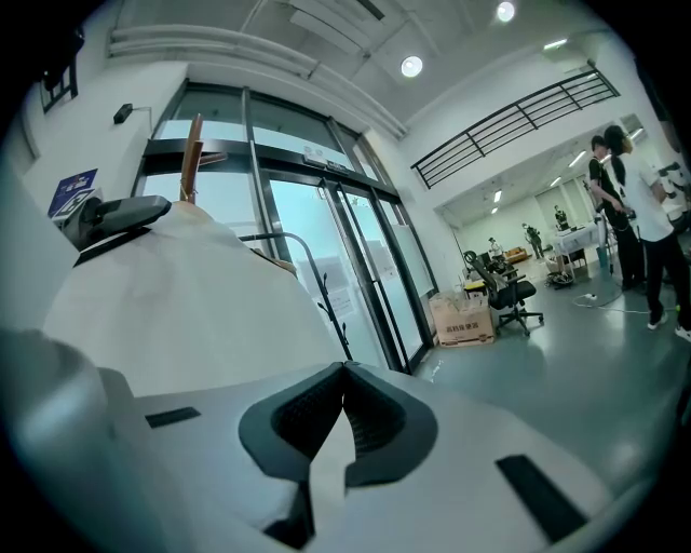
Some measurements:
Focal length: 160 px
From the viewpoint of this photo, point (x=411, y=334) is 1.95 metres away.
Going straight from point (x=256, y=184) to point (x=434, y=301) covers 2.34 metres.
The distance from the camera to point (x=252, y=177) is 1.12 metres.
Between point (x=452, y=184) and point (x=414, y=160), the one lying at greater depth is point (x=414, y=160).
